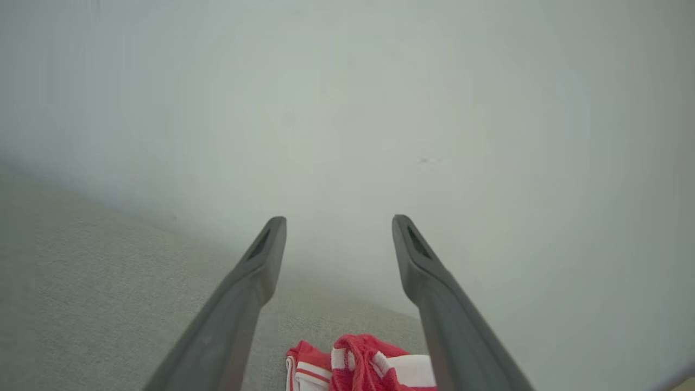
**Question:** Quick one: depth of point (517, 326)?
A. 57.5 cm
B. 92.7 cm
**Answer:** A

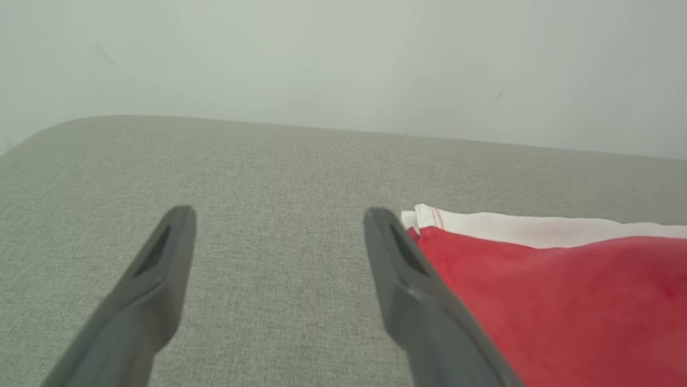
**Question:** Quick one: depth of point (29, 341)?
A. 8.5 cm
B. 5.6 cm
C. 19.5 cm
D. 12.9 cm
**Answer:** C

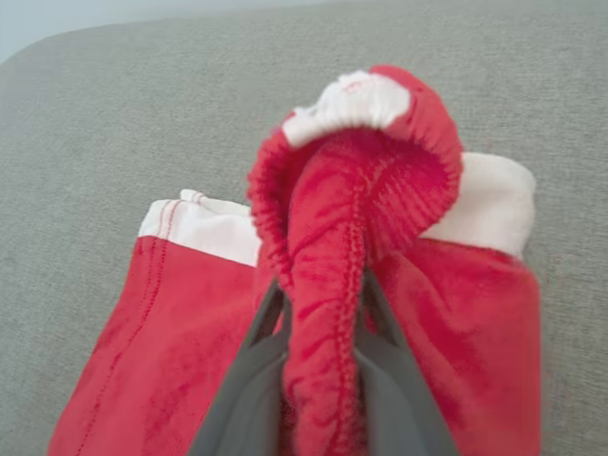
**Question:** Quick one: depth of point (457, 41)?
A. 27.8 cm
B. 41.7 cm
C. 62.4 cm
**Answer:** A

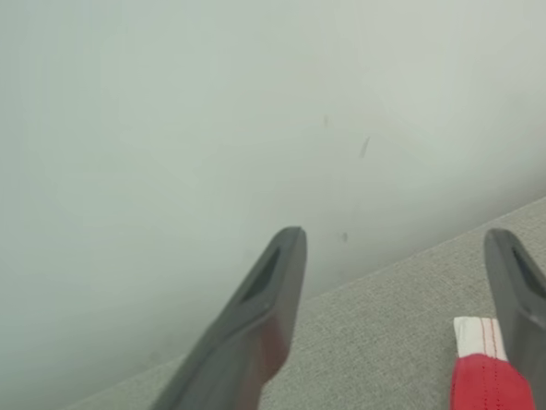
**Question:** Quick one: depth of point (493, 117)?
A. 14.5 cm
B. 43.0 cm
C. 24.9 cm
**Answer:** B

